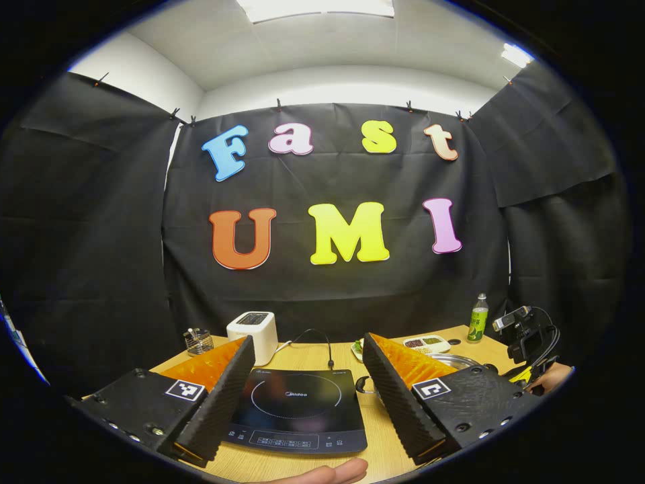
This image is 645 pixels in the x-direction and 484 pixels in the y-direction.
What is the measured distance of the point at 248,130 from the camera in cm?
96.8

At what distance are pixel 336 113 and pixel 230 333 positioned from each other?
1261 millimetres

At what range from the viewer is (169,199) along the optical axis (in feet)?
2.860

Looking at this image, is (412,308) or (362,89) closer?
(412,308)

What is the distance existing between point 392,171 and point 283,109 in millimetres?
734

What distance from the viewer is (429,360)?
0.093m

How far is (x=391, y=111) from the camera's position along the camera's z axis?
1.030 m

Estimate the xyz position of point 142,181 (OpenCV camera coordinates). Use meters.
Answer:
(-0.846, -0.331, 0.713)

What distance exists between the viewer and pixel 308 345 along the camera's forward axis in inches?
28.48

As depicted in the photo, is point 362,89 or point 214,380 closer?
point 214,380

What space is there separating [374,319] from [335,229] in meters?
0.488

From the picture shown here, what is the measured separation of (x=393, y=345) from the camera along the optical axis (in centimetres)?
12.1

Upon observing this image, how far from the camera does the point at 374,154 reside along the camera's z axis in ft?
3.230

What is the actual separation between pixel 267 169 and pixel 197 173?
0.377m

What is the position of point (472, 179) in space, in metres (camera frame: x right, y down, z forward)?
(0.825, -0.385, 0.918)

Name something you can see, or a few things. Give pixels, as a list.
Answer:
- induction cooktop (297, 410)

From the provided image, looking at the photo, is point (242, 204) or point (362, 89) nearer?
point (242, 204)

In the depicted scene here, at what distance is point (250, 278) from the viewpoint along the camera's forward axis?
87.4cm
